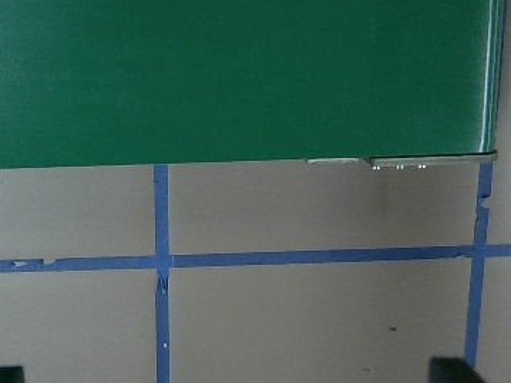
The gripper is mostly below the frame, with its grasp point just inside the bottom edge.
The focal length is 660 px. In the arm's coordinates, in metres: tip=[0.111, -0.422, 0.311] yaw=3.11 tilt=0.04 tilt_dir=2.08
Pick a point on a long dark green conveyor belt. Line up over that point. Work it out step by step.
Long dark green conveyor belt: pixel (320, 30)
Going straight down, the gripper lands at: (182, 154)
Error right in the picture ≈ 0.081 m
Error up in the picture ≈ 0.085 m
Picture right, in the arm's axes = (cos(yaw), sin(yaw)) = (cos(3.11), sin(3.11)) = (-1.000, 0.032)
Picture up, in the arm's axes = (-sin(yaw), cos(yaw)) = (-0.032, -1.000)
Move = error right * picture right + error up * picture up = 0.081 * (-1.000, 0.032) + 0.085 * (-0.032, -1.000) = (-0.084, -0.082) m
Target = tip + move = (0.111, -0.422) + (-0.084, -0.082) = (0.027, -0.504) m
Length of the move = sqrt((-0.084)^2 + (-0.082)^2) = 0.117 m
Lined up already (within 0.02 m)? 0.117 >= 0.02, so no
